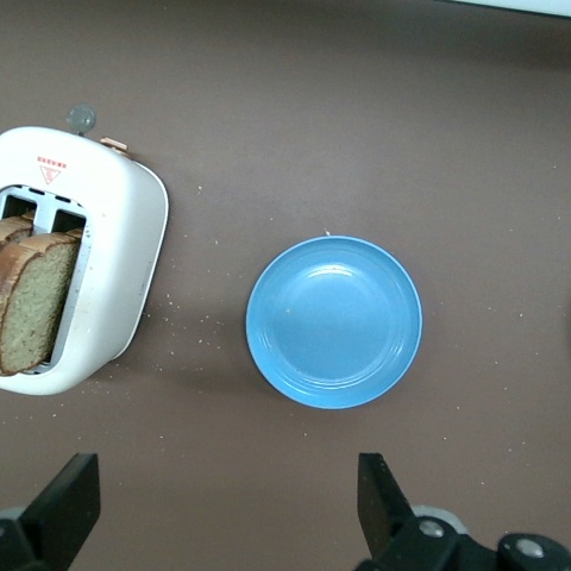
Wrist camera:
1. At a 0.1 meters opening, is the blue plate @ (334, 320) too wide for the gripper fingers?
yes
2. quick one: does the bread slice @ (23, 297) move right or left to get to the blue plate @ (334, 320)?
right
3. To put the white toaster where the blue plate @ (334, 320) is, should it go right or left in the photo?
right
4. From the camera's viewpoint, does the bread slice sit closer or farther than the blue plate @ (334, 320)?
closer
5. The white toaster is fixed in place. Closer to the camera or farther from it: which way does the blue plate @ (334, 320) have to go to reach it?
closer
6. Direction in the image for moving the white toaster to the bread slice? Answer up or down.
down
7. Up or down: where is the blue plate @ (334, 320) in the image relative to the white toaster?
down
